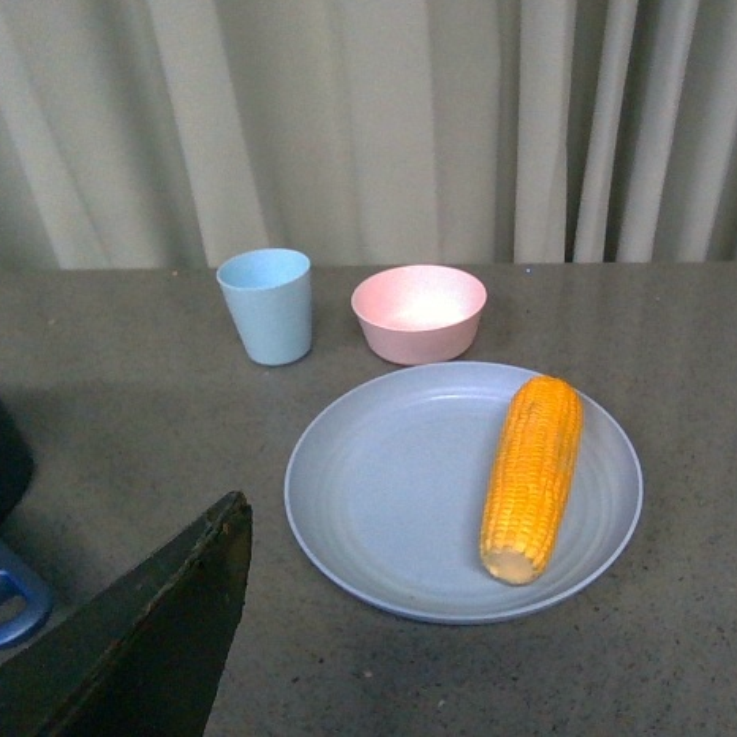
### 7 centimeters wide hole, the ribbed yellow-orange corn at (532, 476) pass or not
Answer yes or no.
Yes

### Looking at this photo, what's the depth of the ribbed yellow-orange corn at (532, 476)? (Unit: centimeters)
36.6 centimeters

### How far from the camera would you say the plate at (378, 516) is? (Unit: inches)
15.7 inches

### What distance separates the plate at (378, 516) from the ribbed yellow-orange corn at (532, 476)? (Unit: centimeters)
10.4 centimeters

